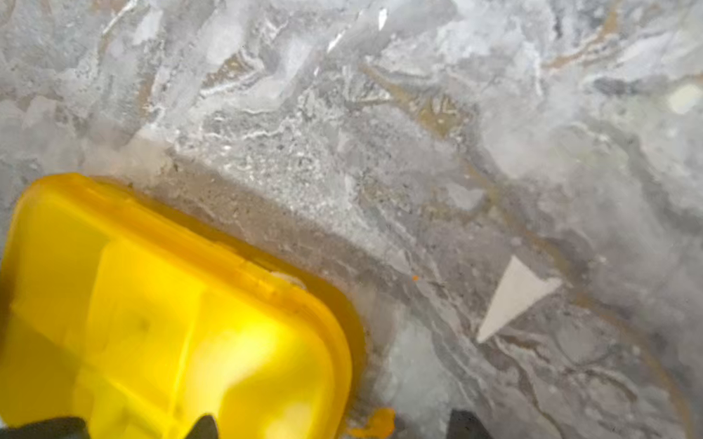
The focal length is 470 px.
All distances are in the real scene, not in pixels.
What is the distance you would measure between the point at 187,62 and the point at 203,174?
0.027 m

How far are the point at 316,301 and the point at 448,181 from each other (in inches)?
1.45

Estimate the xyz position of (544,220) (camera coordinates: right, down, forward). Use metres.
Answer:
(0.038, 0.000, 0.095)

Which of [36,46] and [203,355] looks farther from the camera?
[36,46]

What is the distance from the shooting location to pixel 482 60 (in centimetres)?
9.5

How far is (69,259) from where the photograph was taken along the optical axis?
0.378ft

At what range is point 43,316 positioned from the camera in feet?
0.396

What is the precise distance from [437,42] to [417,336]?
0.197 feet

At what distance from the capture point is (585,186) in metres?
0.092

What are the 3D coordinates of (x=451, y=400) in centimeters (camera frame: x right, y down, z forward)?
(2.2, 3.6, 10.7)

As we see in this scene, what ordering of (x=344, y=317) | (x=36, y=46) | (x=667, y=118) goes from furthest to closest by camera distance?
(x=36, y=46)
(x=344, y=317)
(x=667, y=118)

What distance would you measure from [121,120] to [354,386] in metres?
0.091

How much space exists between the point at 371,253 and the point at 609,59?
0.198 ft

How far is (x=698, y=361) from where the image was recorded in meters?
0.090

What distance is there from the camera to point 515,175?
9.6 cm

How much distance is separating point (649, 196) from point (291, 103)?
0.250ft

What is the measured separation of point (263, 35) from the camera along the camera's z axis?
11.1 centimetres

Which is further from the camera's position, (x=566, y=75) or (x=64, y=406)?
(x=64, y=406)

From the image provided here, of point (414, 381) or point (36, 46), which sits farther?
point (36, 46)

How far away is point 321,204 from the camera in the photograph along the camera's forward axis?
11.1cm

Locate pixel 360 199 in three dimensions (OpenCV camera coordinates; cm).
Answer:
(0.2, -0.5, 10.8)

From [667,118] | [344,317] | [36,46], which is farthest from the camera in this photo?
[36,46]

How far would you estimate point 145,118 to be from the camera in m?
0.126
